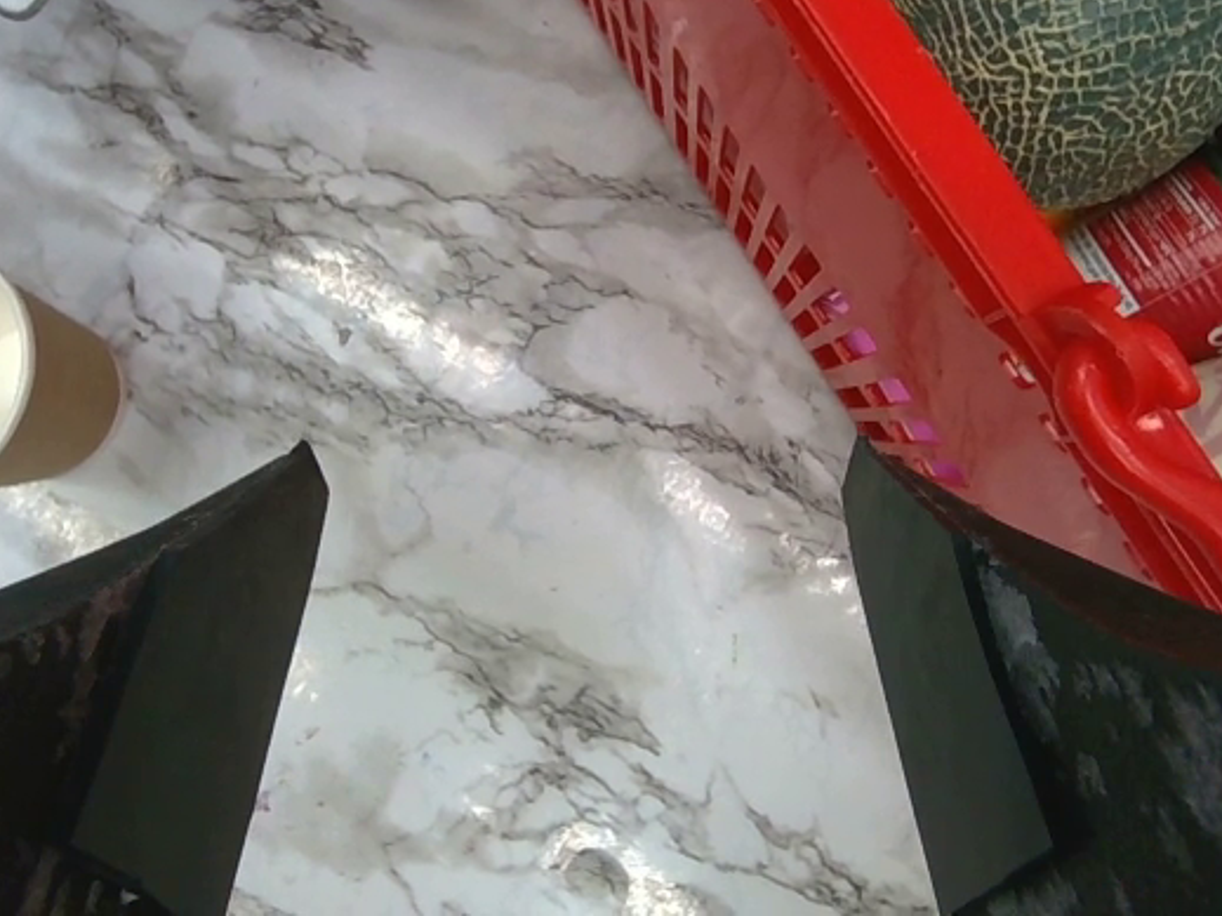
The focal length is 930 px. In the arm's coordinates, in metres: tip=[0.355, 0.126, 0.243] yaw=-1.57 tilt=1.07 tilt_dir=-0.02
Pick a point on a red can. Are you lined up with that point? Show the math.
Red can: at (1194, 257)
Going straight down, the gripper lands at: (581, 514)
Gap right in the picture ≈ 0.194 m
Gap up in the picture ≈ 0.076 m
Picture right, in the arm's axes = (cos(yaw), sin(yaw)) = (cos(-1.57), sin(-1.57)) = (0.001, -1.000)
Picture up, in the arm's axes = (-sin(yaw), cos(yaw)) = (1.000, 0.001)
Move = gap right × picture right + gap up × picture up = 0.194 × (0.001, -1.000) + 0.076 × (1.000, 0.001) = (0.076, -0.194) m
New position = tip + move = (0.355, 0.126) + (0.076, -0.194) = (0.431, -0.068) m
Distance to move = √(0.076² + (-0.194)²) = 0.208 m
Lined up (within 0.02 m)? 0.208 ≥ 0.02, so no
